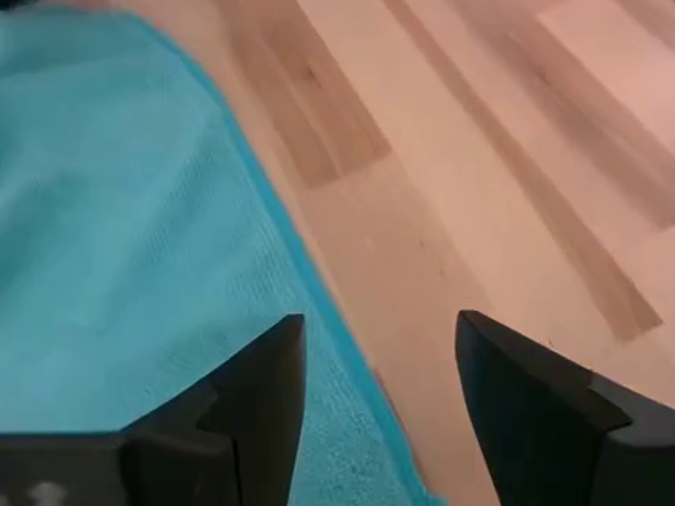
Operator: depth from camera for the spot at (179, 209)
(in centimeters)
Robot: roughly 19.9 cm
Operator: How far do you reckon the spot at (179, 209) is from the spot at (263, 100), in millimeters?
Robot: roughly 63 mm
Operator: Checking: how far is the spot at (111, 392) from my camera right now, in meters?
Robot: roughly 0.169 m
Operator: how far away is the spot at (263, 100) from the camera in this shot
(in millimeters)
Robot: roughly 220 mm
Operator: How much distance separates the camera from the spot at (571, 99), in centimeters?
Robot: roughly 19.9 cm
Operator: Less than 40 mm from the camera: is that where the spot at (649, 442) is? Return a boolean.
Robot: false
